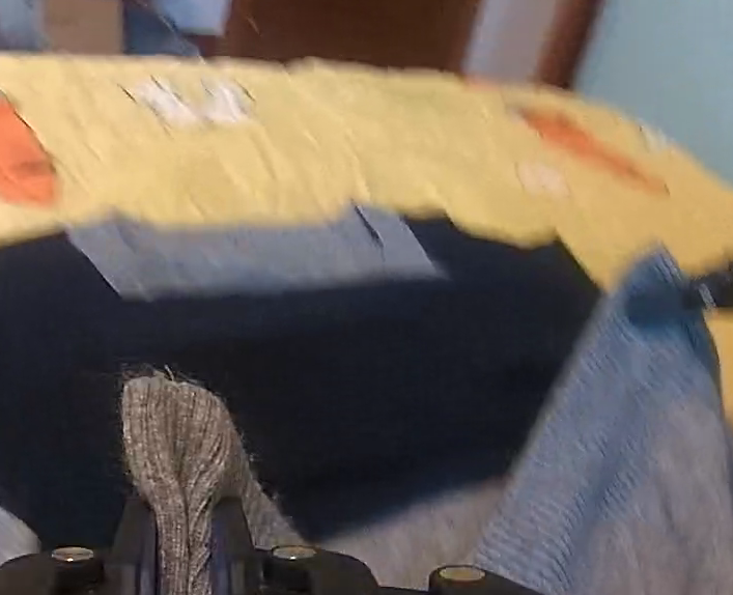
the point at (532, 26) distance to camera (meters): 2.59
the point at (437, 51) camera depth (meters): 2.71
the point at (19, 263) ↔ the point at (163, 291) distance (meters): 0.07
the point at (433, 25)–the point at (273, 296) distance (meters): 2.48
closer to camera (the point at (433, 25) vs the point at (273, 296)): point at (273, 296)
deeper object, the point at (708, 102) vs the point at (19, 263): point at (708, 102)
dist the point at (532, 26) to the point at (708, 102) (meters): 1.45
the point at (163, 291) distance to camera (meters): 0.36
